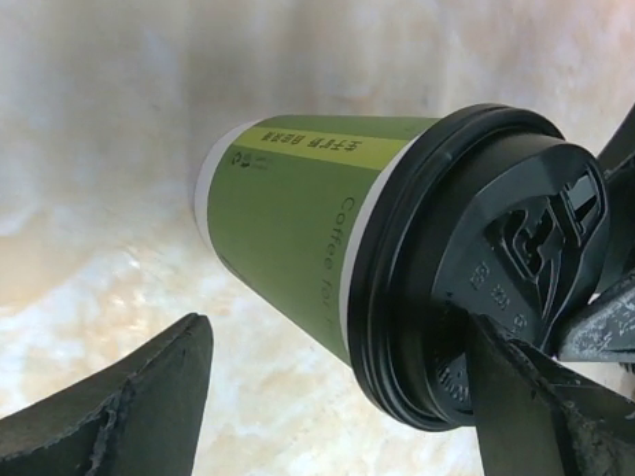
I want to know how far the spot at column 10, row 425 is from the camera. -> approx. 0.080 metres
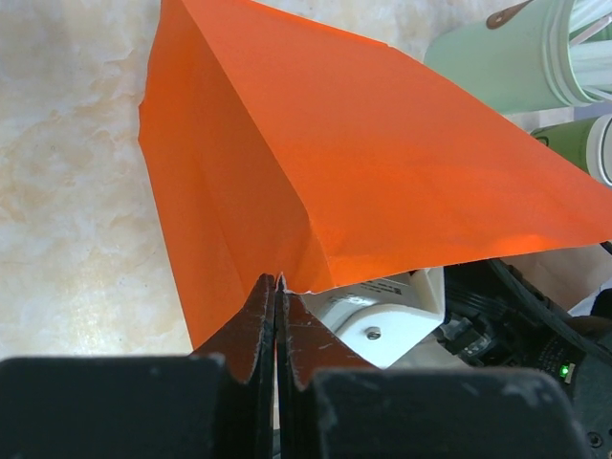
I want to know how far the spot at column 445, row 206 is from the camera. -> approx. 0.169 metres
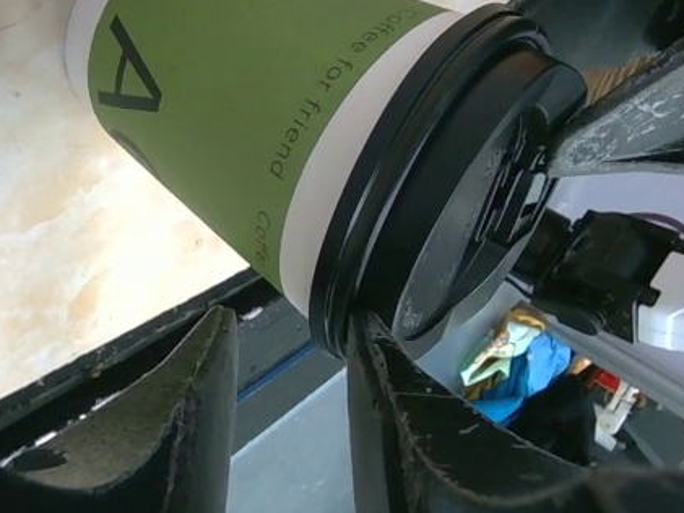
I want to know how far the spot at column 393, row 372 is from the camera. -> approx. 0.105 metres
